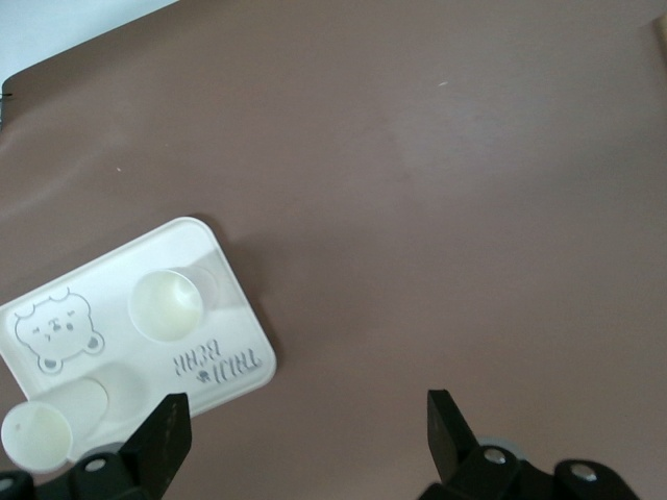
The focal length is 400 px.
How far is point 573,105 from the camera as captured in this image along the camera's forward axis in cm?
44.1

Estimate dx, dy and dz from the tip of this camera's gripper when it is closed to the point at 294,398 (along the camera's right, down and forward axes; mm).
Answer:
(-40, 121, 332)

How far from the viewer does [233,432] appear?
1.656 ft

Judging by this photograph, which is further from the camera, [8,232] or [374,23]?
[8,232]

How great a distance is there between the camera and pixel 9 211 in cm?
48.1

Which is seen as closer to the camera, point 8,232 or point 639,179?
point 639,179

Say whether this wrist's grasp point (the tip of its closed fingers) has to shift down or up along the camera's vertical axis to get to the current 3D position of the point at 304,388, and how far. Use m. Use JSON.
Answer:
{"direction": "down", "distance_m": 0.107}

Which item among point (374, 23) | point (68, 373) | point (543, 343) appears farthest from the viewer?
point (68, 373)

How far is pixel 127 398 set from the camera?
0.502 meters

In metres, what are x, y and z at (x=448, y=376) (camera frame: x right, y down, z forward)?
(0.135, 0.150, 0.483)

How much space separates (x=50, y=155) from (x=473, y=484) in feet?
1.817

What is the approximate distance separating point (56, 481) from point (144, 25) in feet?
1.599

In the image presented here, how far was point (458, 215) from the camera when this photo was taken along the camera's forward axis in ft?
1.510

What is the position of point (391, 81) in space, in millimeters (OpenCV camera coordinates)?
(61, -189, 446)

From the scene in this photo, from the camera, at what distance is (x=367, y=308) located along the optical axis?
47.8 cm

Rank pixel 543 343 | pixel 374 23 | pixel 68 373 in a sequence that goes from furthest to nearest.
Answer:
pixel 68 373 > pixel 543 343 > pixel 374 23

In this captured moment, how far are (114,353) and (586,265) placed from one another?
575 mm

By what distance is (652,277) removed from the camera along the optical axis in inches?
18.06

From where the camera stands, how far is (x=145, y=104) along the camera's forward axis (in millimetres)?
460

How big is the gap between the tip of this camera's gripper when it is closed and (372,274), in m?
0.315

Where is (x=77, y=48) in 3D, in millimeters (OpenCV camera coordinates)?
(-294, -232, 454)

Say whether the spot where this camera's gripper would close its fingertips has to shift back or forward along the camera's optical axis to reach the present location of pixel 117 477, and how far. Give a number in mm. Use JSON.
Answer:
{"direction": "back", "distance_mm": 65}

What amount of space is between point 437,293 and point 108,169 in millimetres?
412

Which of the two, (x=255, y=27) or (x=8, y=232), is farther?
(x=8, y=232)

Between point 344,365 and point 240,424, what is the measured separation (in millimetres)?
153

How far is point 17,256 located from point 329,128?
0.411 metres

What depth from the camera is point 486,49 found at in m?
0.438
